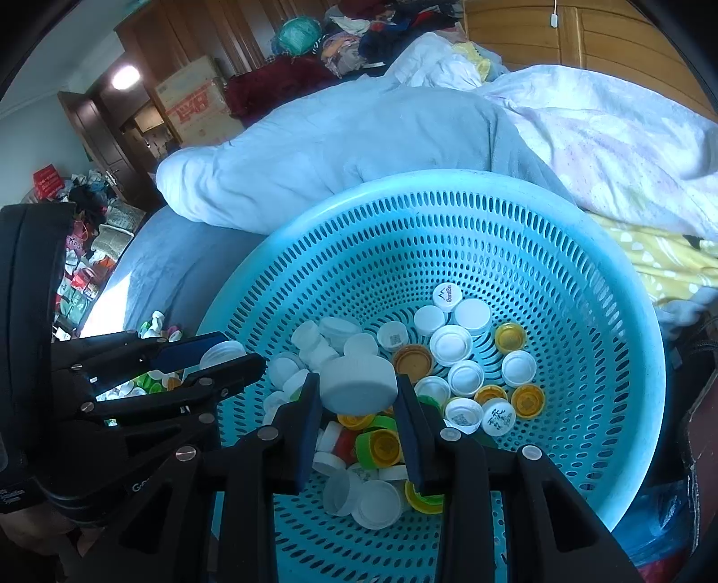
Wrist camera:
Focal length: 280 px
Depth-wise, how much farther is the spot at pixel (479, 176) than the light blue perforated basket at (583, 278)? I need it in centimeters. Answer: About 6.4 cm.
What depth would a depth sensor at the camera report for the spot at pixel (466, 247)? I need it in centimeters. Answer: That's 26.9 cm.
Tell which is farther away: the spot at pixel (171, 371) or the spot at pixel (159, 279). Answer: The spot at pixel (159, 279), I'd say.
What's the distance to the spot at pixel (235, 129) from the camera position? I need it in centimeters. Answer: It's roughly 127.6 cm from the lens.
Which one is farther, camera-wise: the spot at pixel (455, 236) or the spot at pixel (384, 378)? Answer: I'd go with the spot at pixel (455, 236).
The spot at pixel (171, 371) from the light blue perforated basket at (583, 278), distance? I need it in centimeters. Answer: 29.5 cm
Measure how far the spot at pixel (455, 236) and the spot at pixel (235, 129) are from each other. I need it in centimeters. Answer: Approximately 163.1 cm.
